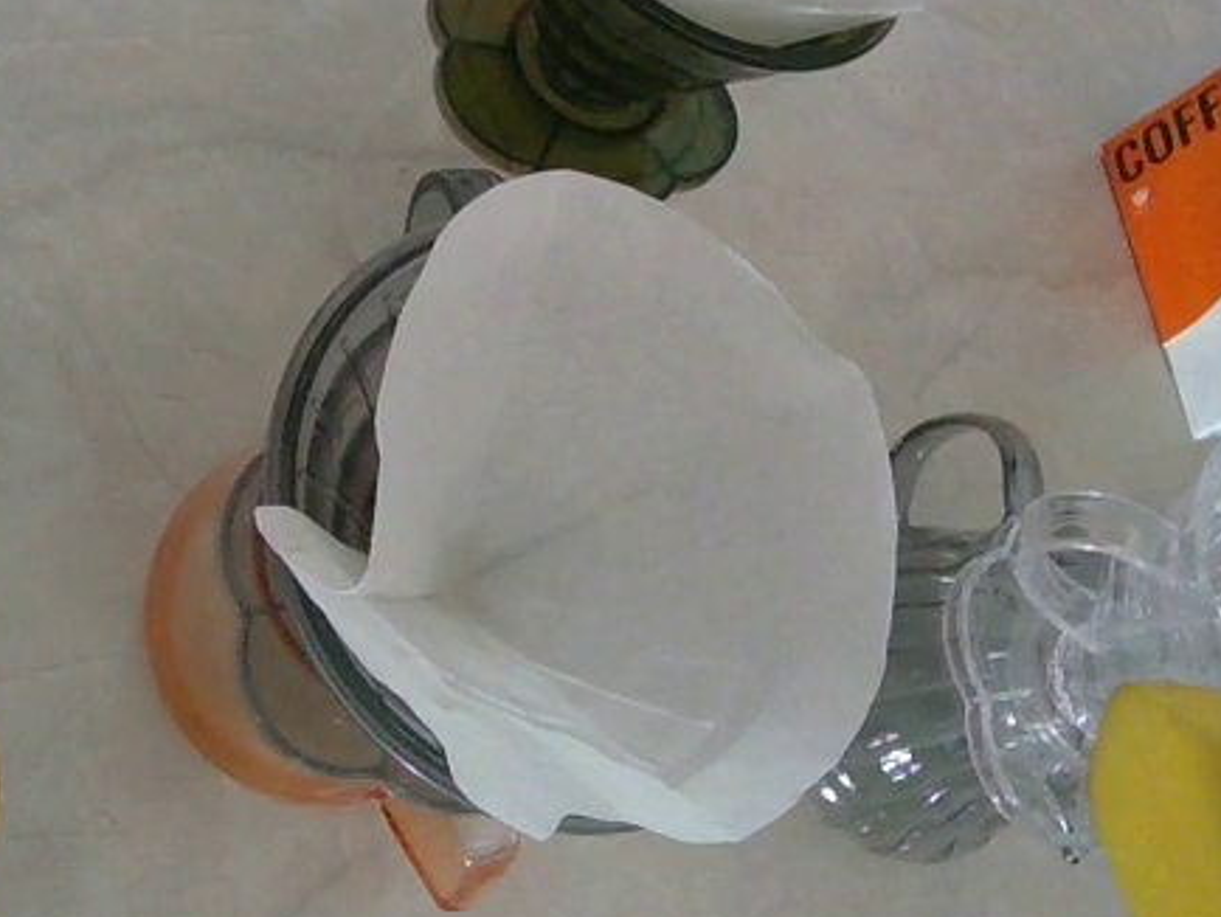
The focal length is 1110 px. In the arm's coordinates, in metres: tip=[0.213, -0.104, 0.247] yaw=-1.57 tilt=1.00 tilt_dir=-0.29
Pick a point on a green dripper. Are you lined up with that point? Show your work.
Green dripper: pixel (575, 102)
Spot straight below the gripper: (166, 856)
Error right in the image ≈ 0.068 m
Error up in the image ≈ 0.185 m
Image right, in the arm's axes = (cos(yaw), sin(yaw)) = (cos(-1.57), sin(-1.57)) = (0.001, -1.000)
Image up, in the arm's axes = (-sin(yaw), cos(yaw)) = (1.000, 0.001)
Move = error right × image right + error up × image up = 0.068 × (0.001, -1.000) + 0.185 × (1.000, 0.001) = (0.185, -0.068) m
New position = tip + move = (0.213, -0.104) + (0.185, -0.068) = (0.398, -0.172) m
Distance to move = √(0.185² + (-0.068)²) = 0.197 m
Lined up (within 0.02 m)? 0.197 ≥ 0.02, so no
